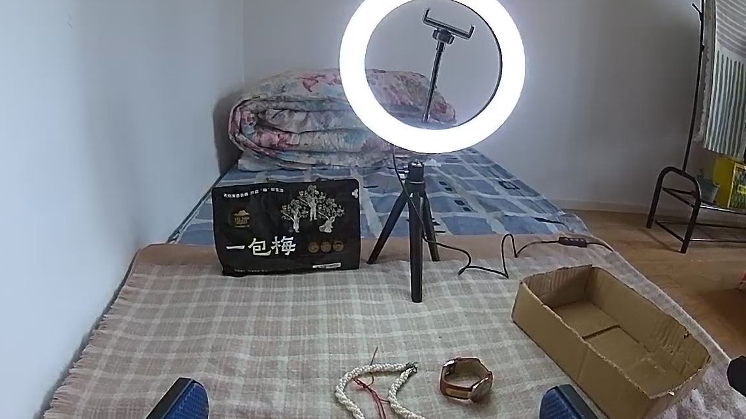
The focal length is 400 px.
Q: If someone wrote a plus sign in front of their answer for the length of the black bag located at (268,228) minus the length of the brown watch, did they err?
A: No
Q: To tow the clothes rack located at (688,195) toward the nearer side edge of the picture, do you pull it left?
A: No
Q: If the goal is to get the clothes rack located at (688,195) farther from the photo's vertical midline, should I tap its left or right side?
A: Left
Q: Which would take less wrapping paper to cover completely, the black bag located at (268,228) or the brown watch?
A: The brown watch
